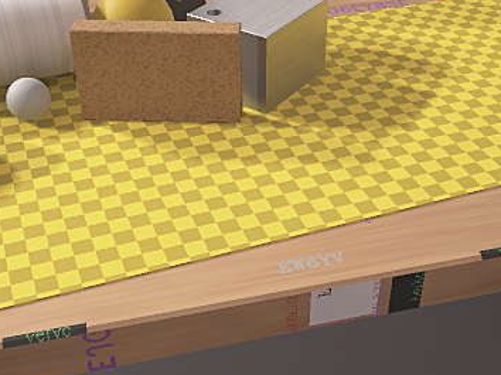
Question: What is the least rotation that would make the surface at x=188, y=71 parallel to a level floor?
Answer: 90 degrees

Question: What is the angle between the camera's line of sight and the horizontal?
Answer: 36 degrees

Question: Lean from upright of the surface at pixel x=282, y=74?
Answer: 0 degrees

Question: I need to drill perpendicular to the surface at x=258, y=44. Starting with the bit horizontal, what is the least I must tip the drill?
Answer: 1 degree

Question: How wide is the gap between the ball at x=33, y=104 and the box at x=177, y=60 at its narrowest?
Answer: 1.9 cm

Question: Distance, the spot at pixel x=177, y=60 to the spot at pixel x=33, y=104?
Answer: 9.3 cm

